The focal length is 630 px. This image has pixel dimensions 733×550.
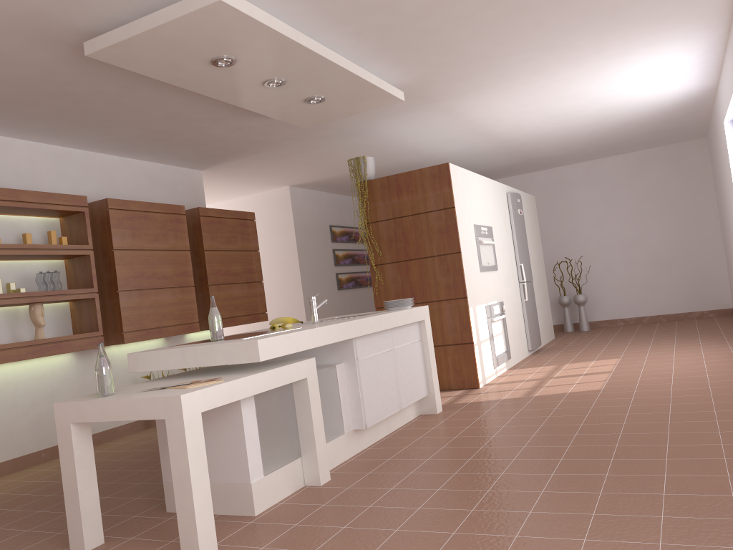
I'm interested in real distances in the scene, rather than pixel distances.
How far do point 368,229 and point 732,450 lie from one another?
368cm

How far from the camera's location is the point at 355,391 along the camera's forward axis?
3.78 m

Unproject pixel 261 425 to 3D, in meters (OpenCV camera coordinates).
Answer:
(-0.50, 0.71, 3.02)

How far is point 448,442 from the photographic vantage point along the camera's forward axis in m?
3.79

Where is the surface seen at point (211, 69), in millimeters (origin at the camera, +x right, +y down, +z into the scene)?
(-906, -1199, 3711)

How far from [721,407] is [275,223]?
19.6ft

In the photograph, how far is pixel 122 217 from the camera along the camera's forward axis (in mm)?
5303

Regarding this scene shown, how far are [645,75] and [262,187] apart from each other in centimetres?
469

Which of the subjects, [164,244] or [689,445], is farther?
[164,244]

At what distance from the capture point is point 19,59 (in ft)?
11.7

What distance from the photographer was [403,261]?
230 inches

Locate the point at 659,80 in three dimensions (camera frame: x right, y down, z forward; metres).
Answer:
(2.63, -1.74, 5.69)

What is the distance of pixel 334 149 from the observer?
6667mm

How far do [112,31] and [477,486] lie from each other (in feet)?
9.37

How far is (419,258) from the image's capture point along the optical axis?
5759mm

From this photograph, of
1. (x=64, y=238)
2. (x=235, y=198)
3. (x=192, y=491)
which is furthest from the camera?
(x=235, y=198)

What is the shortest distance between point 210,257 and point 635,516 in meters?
4.76

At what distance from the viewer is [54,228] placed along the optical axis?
5.06 meters

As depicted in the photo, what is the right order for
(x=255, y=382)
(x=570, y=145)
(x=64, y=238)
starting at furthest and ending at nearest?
(x=570, y=145) → (x=64, y=238) → (x=255, y=382)

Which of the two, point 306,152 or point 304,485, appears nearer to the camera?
point 304,485

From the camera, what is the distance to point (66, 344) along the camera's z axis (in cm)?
467

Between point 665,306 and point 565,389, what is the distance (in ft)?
16.4

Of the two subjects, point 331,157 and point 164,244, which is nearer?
point 164,244
